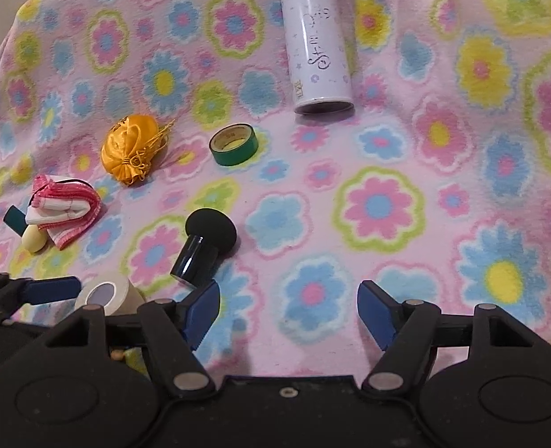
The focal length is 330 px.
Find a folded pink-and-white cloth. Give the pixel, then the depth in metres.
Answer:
[64,208], 0.283 metres

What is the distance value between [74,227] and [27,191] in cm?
17.2

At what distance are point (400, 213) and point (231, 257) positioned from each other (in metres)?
0.123

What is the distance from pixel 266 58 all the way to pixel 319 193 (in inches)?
7.24

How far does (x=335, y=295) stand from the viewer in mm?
195

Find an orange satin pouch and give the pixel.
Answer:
(131, 150)

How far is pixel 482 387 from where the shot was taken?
0.049 metres

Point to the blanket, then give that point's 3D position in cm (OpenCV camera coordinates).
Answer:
(482, 179), at (14.3, -2.9, 19.7)

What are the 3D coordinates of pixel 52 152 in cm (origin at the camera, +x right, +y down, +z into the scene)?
(-30.7, -9.3, 37.5)

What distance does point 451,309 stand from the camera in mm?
166

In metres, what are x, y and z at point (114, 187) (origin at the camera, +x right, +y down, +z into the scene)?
(-0.184, -0.039, 0.348)

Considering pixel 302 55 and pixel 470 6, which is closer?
pixel 470 6

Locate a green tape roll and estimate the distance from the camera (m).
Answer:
(234,144), 0.342 m

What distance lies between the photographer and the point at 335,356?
171mm

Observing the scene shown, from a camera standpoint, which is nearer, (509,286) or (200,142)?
(509,286)

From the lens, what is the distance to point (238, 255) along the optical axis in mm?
238

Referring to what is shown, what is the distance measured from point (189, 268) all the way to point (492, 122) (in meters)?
0.225

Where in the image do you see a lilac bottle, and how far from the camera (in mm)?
[318,41], 292 mm

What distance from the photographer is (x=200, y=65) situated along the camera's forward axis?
1.122 ft

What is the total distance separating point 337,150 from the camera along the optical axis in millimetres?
288

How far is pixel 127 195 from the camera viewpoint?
33.1 centimetres

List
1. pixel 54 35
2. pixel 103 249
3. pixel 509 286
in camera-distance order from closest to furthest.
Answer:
pixel 509 286 < pixel 103 249 < pixel 54 35
